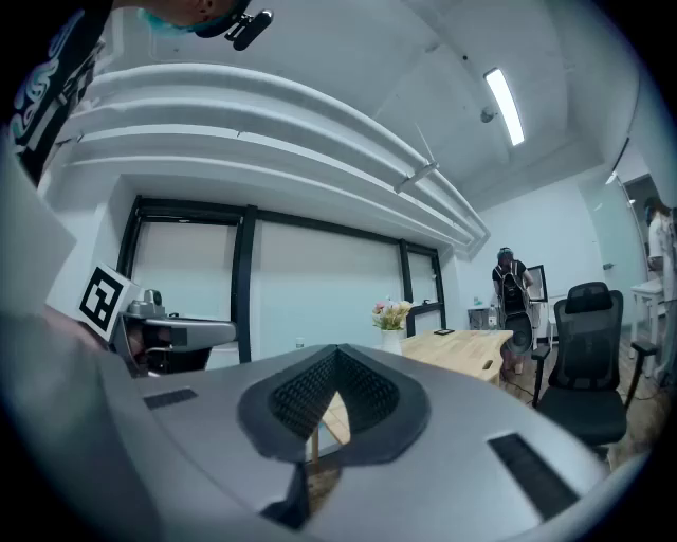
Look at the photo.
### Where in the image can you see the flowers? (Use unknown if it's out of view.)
column 391, row 314

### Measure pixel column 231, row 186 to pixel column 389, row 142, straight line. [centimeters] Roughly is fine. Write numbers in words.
One hundred four centimetres

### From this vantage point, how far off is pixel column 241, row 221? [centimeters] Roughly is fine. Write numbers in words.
One hundred four centimetres

